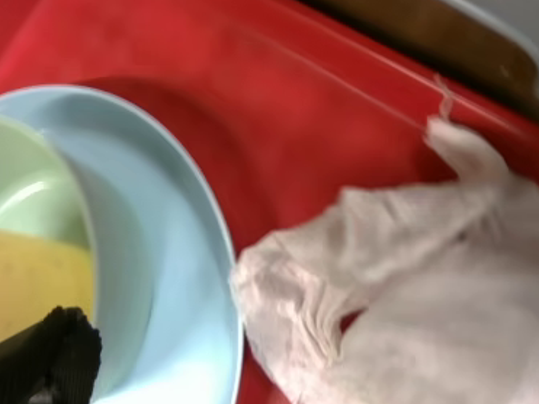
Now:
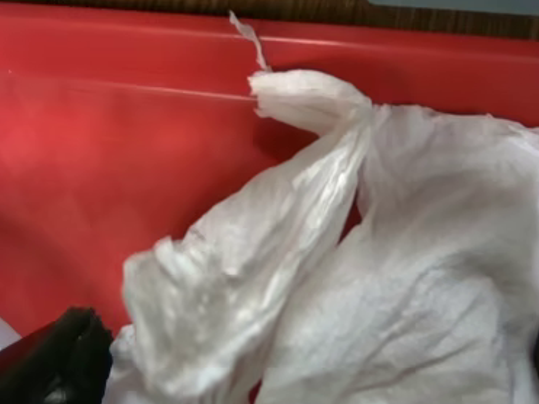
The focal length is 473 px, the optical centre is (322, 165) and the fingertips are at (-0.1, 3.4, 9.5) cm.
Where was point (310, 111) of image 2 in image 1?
[463, 157]
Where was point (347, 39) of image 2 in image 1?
[510, 124]
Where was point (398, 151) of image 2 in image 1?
[512, 209]
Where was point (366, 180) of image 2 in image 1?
[482, 219]
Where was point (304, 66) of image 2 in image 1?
[472, 126]
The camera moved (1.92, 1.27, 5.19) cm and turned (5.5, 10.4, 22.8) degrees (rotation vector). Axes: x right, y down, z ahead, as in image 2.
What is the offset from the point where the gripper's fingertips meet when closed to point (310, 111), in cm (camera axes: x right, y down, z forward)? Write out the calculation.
Match in image 1: (463, 157)
Lens distortion: small
Without the rotation = (463, 157) rotated by (-5.5, -10.4, -22.8) degrees = (371, 165)
Disparity in x = 371 - 310 = 61 px
Pixels from centre = 371 - 322 = 49 px
Depth = (focal length * move right - pixels from centre * move ahead) / disparity = (473 * 1.92 - 49 * 5.19) / 61 = (908.16 - 254.31) / 61 = 653.85 / 61 = 10.7 cm
Right of the camera = (x - centre x) * depth / focal length = (310 - 322) * 10.7 / 473 = -0.3 cm
Down from the camera = (y - centre y) * depth / focal length = (111 - 165) * 10.7 / 473 = -1.2 cm
From the fingertips = (right, down, depth) - fingertips = (-0.3, -1.2, 10.7) - (-0.1, 3.4, 9.5) = (-0.2, -4.6, 1.2) cm
Would closing now pinch that exact spot? no
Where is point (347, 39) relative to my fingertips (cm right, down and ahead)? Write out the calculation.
Match in image 1: (510, 124)
Lens distortion: small
Without the rotation = (510, 124) rotated by (-5.5, -10.4, -22.8) degrees = (397, 120)
Disparity in y = 120 - 39 = 81 px
Pixels from centre = 120 - 165 = -45 px
Depth = (focal length * move down - pixels from centre * move ahead) / disparity = (473 * 1.27 - (-45) * 5.19) / 81 = (600.71 - (-233.55)) / 81 = 834.26 / 81 = 10.3 cm
Right of the camera = (x - centre x) * depth / focal length = (347 - 322) * 10.3 / 473 = 0.5 cm
Down from the camera = (y - centre y) * depth / focal length = (39 - 165) * 10.3 / 473 = -2.7 cm
From the fingertips = (right, down, depth) - fingertips = (0.5, -2.7, 10.3) - (-0.1, 3.4, 9.5) = (0.6, -6.1, 0.8) cm
Would closing now pinch that exact spot? no
